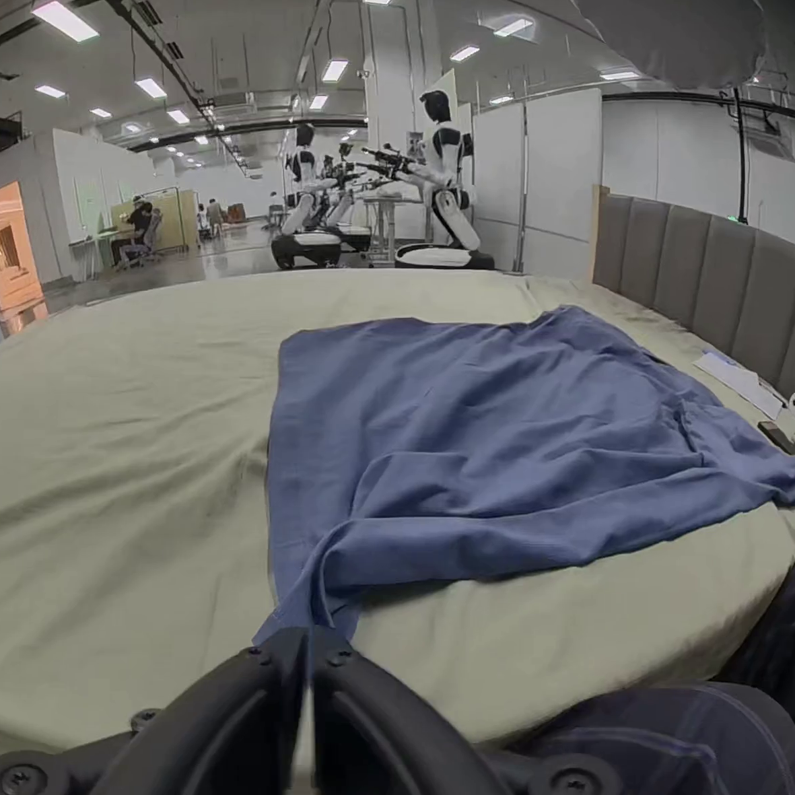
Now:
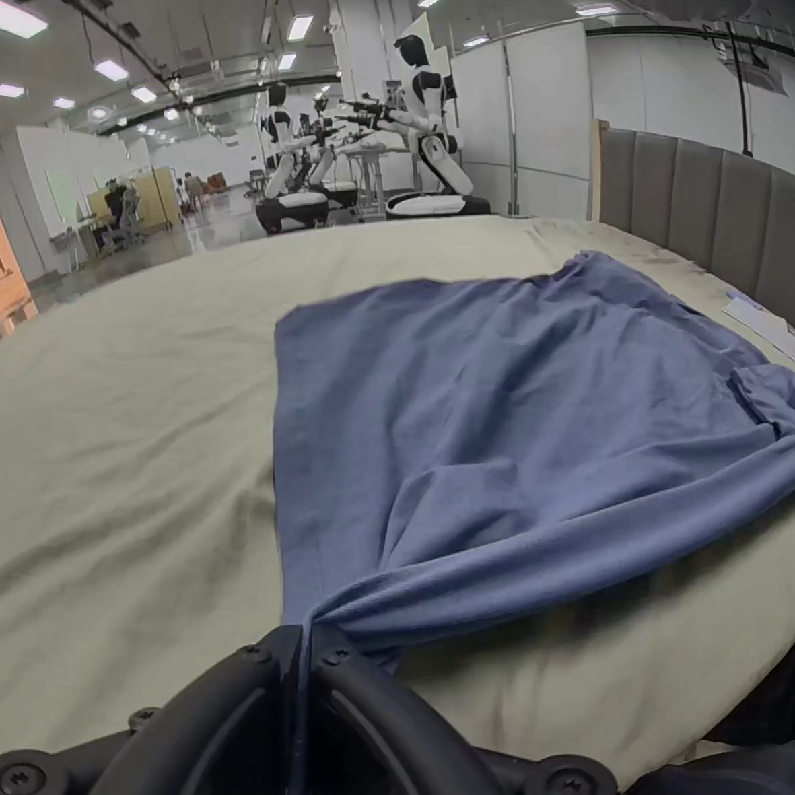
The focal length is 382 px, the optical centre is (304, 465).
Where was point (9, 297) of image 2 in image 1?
[21, 295]
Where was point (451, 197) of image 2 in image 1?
[458, 251]
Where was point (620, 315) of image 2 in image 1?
[585, 359]
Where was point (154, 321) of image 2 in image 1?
[172, 330]
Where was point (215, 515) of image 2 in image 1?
[217, 473]
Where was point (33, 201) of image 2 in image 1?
[59, 205]
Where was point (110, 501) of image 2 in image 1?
[126, 459]
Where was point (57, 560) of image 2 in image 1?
[74, 498]
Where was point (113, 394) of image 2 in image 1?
[132, 383]
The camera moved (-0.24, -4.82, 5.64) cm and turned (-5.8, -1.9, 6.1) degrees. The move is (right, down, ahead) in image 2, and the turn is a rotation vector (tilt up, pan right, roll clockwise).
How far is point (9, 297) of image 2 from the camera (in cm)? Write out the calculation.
Match in image 1: (21, 295)
Lens distortion: too large to triangulate
Depth ≈ 550.8 cm
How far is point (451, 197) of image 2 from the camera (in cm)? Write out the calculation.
Match in image 1: (458, 251)
Lens distortion: too large to triangulate
Depth ≈ 206.7 cm
